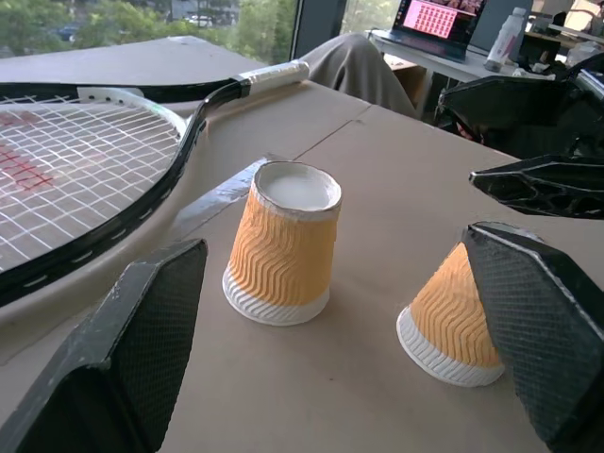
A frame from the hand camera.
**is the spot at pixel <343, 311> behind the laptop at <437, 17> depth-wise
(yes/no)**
No.

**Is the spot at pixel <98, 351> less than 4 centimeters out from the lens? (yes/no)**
No.

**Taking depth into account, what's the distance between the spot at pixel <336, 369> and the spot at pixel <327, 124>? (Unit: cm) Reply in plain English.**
The spot at pixel <327, 124> lies at a distance from the spot at pixel <336, 369> of about 37.4 centimeters.

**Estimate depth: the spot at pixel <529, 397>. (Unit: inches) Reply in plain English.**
The spot at pixel <529, 397> sits 2.9 inches from the camera.

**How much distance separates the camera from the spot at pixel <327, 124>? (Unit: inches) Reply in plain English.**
From the viewpoint of this photo, the spot at pixel <327, 124> is 20.4 inches away.

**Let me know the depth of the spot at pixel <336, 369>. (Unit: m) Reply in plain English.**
The range from the camera to the spot at pixel <336, 369> is 0.222 meters.

